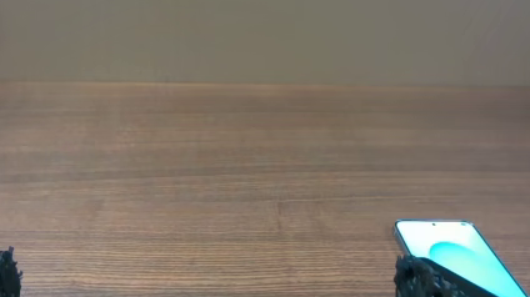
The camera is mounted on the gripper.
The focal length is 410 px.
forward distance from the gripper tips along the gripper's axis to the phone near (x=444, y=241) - 192 mm
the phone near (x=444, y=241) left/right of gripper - Right
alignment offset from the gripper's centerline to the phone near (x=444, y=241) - Right: 192 mm, down: 159 mm
